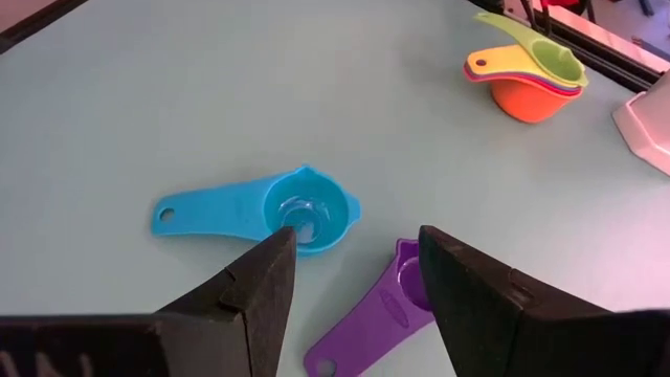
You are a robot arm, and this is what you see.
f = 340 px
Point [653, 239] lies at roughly 0.362 metres from the camera.
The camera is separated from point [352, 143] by 0.308 metres.
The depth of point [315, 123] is 0.309 metres.
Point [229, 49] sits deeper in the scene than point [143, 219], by 0.096 metres.
